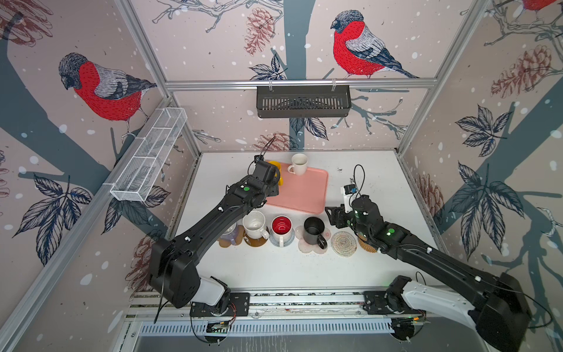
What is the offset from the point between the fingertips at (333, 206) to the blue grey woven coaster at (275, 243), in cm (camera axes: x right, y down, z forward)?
-22.6, 16.3, 7.1
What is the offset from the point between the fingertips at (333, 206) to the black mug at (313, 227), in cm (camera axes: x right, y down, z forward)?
-6.3, 10.7, 10.1
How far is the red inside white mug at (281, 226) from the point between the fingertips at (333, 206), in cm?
24.5
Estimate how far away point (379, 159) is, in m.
1.195
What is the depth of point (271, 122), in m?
1.138
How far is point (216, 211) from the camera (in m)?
0.513
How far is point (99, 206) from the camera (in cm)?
59.6
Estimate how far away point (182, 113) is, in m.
0.903
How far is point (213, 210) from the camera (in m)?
0.516
